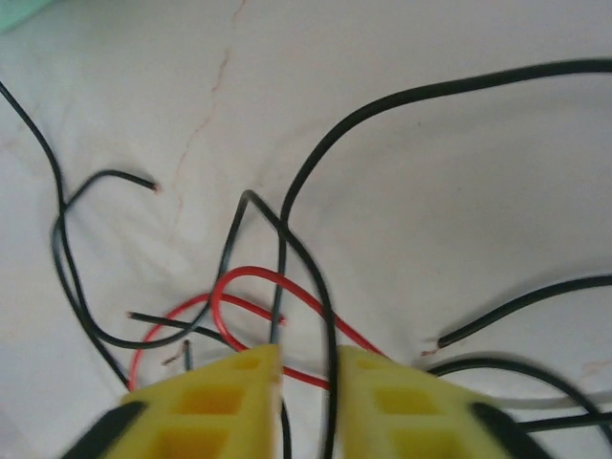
[request] How much farther from the viewer is the spot at 607,310 than the spot at 345,356? A rough figure will do.
[reply] Roughly 26 millimetres farther from the camera.
[request] need distance the spot at 459,49 to the spot at 498,120
A rough figure will do.
[reply] Roughly 25 millimetres in a straight line.
[request] Depth to the spot at 459,49, please. A rough figure will do.
[reply] That's 114 millimetres.
